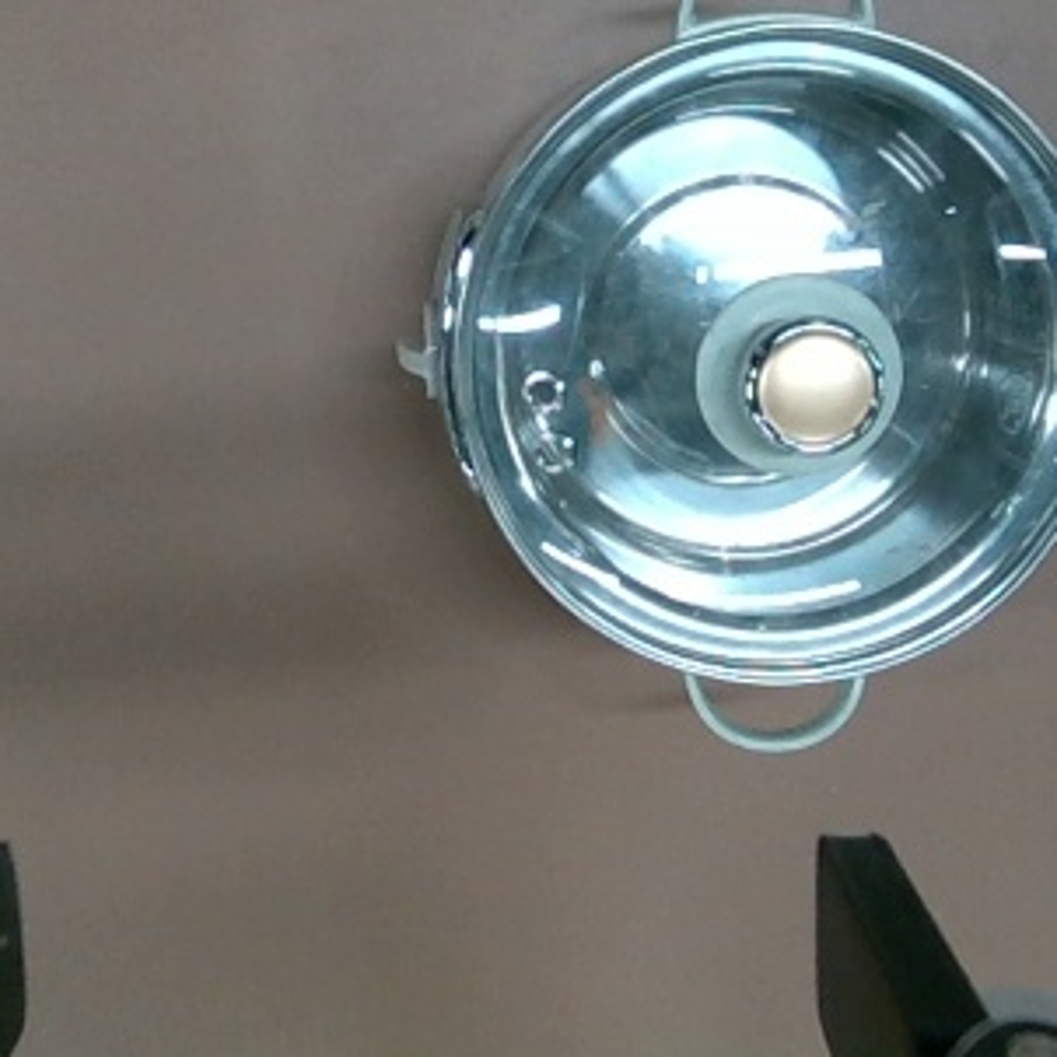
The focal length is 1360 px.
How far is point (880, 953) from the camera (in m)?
0.123
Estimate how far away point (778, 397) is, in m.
0.438
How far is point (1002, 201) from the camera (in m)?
0.508
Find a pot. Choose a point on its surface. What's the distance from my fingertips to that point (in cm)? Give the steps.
Where the fingertips would meet: at (419, 862), depth ≈ 16.4 cm
Pot: at (785, 383), depth ≈ 43.8 cm
Forward = object depth − fingertip depth = 43.8 − 16.4 = 27.4 cm
Right of the fingertips ≈ 10.0 cm
Down from the fingertips ≈ -5.5 cm
Distance = √(forward² + right² + down²) = √(27.4² + 10.0² + (-5.5)²) = 29.7 cm
